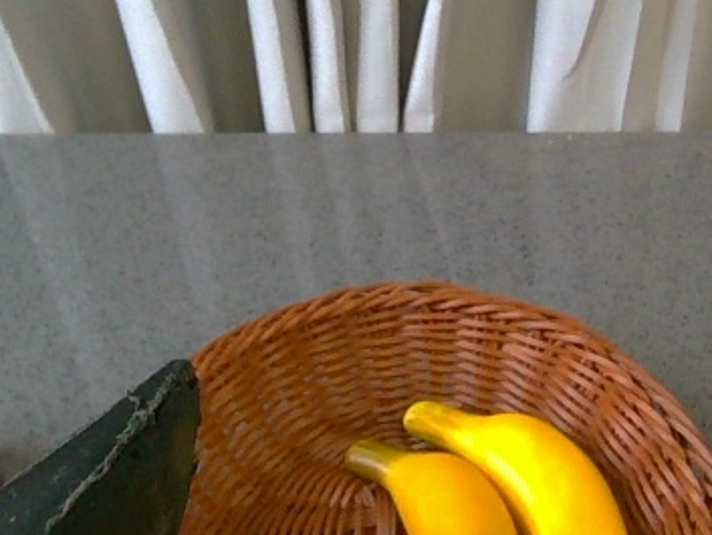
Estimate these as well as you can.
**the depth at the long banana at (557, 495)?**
Along the camera's viewing axis, the long banana at (557, 495) is 28.9 centimeters out.

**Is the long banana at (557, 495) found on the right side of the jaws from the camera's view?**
yes

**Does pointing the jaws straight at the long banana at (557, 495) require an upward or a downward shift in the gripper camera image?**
Judging by the wrist camera, the tool tip reaches alignment with the long banana at (557, 495) by moving down.

